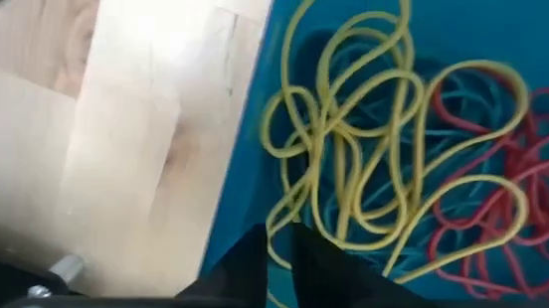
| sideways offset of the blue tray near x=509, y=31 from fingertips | Right: 8.8 centimeters. |
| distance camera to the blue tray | 12.1 centimeters. |
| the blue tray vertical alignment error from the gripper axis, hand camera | Up: 6.8 centimeters. |
